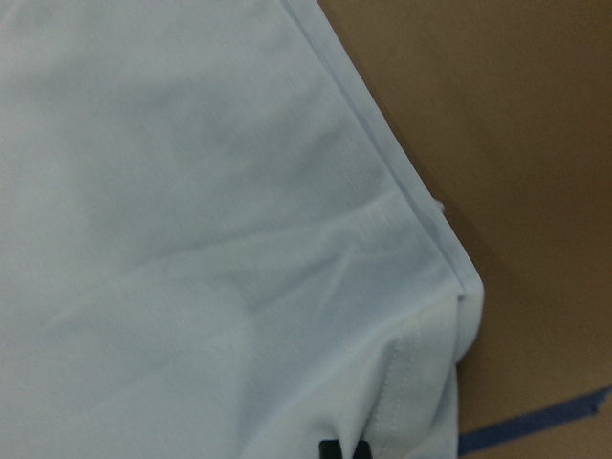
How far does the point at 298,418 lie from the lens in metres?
0.20

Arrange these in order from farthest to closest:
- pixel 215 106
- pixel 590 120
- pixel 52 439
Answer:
pixel 52 439 > pixel 215 106 > pixel 590 120

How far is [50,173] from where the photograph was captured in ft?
0.85

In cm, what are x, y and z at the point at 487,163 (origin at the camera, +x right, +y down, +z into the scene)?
(8.5, -3.1, 21.0)

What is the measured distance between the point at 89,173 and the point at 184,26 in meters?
0.10

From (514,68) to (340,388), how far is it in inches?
6.55

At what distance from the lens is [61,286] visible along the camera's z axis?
0.26m

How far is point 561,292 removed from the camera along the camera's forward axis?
20.4 centimetres

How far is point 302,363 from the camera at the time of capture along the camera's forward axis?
217mm

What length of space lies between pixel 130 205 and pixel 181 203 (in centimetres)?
3.2

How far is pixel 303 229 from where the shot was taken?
0.741ft

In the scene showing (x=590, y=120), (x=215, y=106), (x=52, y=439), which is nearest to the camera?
(x=590, y=120)

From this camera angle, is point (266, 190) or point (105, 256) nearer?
point (266, 190)

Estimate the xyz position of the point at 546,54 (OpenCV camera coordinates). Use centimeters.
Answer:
(11.1, -8.0, 20.4)

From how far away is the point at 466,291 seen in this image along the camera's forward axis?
7.94 inches

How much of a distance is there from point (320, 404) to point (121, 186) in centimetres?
16.0

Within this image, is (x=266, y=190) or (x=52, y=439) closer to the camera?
(x=266, y=190)

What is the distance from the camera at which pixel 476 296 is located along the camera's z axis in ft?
0.66

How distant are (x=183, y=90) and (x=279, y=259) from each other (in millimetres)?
106

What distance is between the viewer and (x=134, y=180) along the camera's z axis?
9.74 inches

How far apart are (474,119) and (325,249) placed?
95 millimetres

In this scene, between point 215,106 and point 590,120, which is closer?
point 590,120

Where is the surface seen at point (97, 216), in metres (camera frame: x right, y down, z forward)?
(-0.120, -0.007, 0.253)
